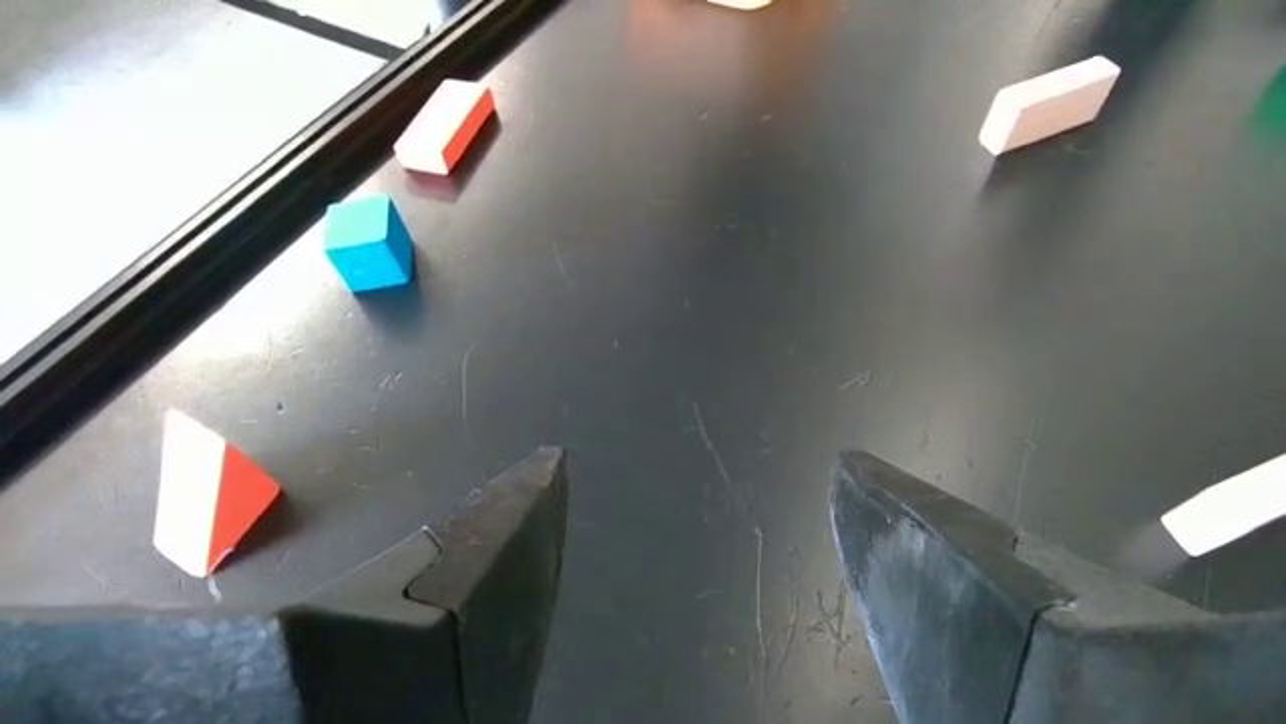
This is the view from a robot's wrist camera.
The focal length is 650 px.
A grasp on the orange-red block at (439,133) requires a jaw opening of about 3.2 centimetres.
The orange-red block at (439,133) appears at a camera distance of 34.6 centimetres.
